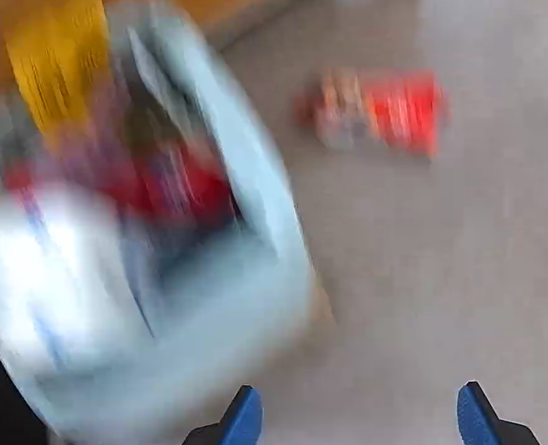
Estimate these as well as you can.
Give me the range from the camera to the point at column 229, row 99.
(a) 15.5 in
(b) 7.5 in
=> (b) 7.5 in
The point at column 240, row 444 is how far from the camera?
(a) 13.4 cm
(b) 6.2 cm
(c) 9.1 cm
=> (c) 9.1 cm
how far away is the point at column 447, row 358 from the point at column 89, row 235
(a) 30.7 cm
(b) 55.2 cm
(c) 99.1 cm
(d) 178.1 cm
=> (a) 30.7 cm
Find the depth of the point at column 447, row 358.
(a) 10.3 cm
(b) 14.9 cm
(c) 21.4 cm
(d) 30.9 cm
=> (d) 30.9 cm
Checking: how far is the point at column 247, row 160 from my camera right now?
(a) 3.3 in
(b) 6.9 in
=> (b) 6.9 in
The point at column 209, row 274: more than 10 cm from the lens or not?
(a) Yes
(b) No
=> (a) Yes
